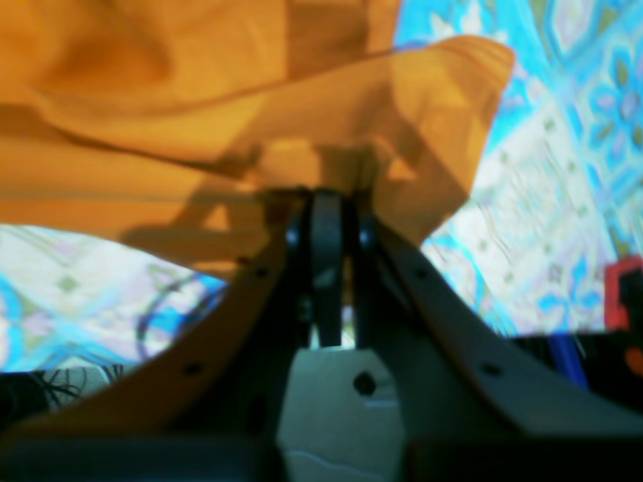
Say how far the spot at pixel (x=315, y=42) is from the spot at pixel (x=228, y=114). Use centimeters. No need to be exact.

Around 5 centimeters, point to point.

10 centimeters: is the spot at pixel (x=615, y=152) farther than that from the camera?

Yes.

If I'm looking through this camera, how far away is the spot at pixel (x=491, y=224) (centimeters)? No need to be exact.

Approximately 22 centimeters.

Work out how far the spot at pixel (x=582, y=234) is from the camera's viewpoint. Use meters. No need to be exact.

Somewhere near 0.24 meters.

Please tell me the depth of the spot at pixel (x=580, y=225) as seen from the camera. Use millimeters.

Somewhere near 240 millimeters.

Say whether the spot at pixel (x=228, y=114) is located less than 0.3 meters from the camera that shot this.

Yes.

